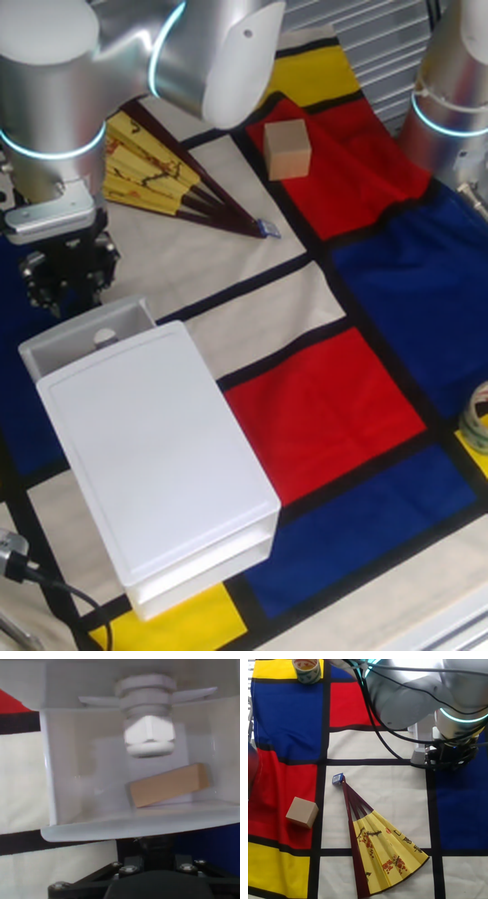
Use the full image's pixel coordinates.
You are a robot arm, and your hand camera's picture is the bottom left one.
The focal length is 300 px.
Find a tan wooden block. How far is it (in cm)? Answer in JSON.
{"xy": [168, 784], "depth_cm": 28.3}
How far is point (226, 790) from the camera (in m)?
0.274
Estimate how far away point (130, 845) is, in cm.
31.1
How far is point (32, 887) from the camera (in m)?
0.300
